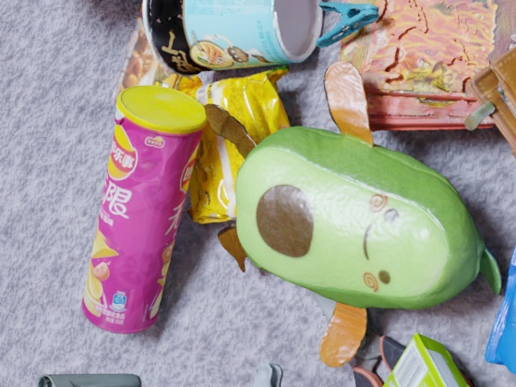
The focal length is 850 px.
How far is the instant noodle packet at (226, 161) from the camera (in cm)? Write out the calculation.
Edges: (230, 78), (230, 221)
Actual size across the line of sight ≈ 12.0 cm
Size in pixels = 221 - 78 = 143 px
Distance = focal length × actual size / size in pixels = 850 × 12.0 / 143 = 71.3 cm
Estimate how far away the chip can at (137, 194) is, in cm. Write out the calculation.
Edges: (165, 87), (123, 334)
Actual size across the line of sight ≈ 21.1 cm
Size in pixels = √((165 - 123)² + (334 - 87)²) = 251 px
Distance = focal length × actual size / size in pixels = 850 × 21.1 / 251 = 71.5 cm
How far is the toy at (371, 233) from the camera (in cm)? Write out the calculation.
Edges: (207, 104), (351, 359)
Actual size across the line of sight ≈ 21.0 cm
Size in pixels = √((351 - 207)² + (359 - 104)²) = 293 px
Distance = focal length × actual size / size in pixels = 850 × 21.0 / 293 = 60.9 cm
